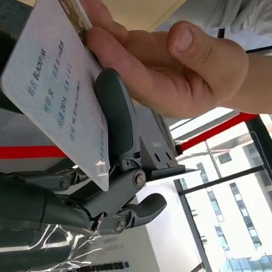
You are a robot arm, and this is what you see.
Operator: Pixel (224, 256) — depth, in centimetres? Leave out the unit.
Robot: 391.2
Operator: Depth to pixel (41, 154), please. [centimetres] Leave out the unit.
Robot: 93.4
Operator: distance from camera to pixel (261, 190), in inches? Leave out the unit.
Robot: 143.7
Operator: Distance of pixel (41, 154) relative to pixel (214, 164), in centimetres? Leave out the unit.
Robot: 357.9
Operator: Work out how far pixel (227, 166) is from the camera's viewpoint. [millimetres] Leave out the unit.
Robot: 3945
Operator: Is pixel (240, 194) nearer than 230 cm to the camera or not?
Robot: no
